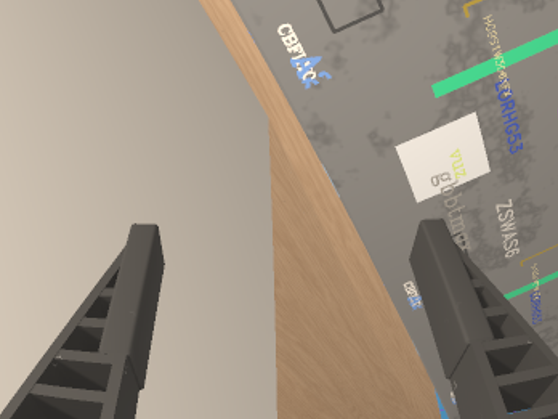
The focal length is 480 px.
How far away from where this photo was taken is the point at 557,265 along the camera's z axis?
31.7cm

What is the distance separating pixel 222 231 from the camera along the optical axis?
2.254 ft

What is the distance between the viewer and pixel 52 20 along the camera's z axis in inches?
17.44

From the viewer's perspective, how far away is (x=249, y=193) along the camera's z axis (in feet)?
2.842

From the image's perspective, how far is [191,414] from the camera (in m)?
0.447

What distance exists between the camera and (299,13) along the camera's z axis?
19.6 centimetres

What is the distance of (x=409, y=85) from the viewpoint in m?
0.220

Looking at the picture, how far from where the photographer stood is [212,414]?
0.482 metres
